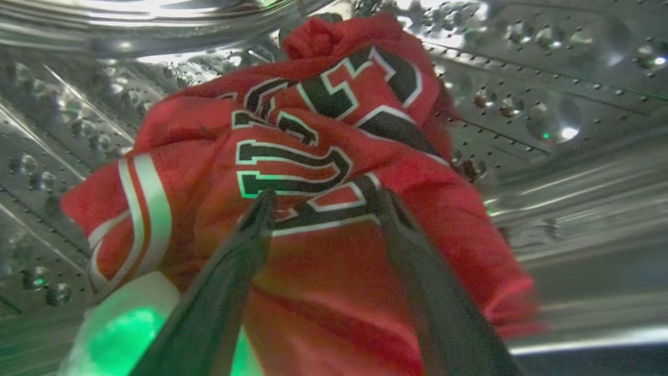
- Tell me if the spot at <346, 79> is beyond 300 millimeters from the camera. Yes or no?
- no
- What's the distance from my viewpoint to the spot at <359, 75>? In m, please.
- about 0.14 meters
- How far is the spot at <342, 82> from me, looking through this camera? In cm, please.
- about 14 centimeters
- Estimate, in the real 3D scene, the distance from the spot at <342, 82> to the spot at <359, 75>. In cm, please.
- about 1 centimeter
